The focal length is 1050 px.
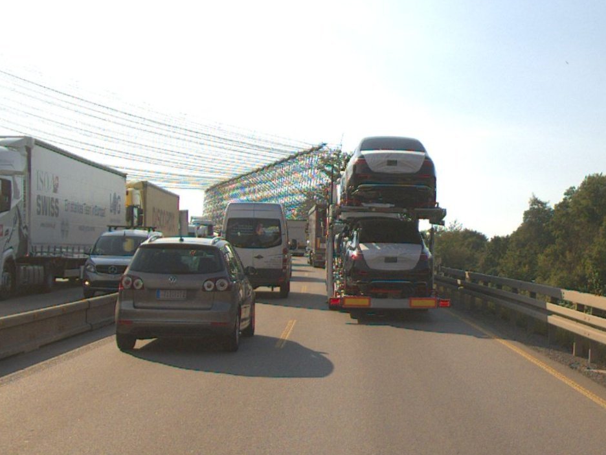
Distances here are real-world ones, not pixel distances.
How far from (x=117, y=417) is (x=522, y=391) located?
4438mm

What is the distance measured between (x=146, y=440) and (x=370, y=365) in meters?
5.62

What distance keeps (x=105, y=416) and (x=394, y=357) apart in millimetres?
5872

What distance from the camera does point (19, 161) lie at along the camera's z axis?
27354 millimetres

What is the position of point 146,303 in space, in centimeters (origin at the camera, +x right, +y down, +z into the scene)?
(-213, 100, 1458)

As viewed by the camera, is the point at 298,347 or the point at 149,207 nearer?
the point at 298,347

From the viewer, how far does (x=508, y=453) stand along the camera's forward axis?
784 cm

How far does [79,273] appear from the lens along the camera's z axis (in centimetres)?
3391

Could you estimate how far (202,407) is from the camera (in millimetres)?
10087

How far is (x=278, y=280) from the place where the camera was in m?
29.0

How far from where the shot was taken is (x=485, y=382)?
39.7 ft

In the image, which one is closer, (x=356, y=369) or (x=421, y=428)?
(x=421, y=428)

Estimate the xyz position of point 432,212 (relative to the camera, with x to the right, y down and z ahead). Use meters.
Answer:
(3.01, -0.33, 24.25)

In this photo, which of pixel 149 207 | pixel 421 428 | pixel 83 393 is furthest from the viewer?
pixel 149 207

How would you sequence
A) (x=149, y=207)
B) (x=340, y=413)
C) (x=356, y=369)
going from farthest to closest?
(x=149, y=207) > (x=356, y=369) > (x=340, y=413)

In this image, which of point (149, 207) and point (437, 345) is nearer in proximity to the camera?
point (437, 345)

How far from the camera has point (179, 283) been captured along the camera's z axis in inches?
572

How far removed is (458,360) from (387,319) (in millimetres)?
7350

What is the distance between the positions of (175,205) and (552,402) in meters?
49.6

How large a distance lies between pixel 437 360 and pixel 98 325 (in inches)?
271

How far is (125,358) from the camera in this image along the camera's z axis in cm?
1417

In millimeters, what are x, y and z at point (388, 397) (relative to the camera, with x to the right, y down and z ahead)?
(866, 1653, 10609)

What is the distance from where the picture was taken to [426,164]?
21136mm
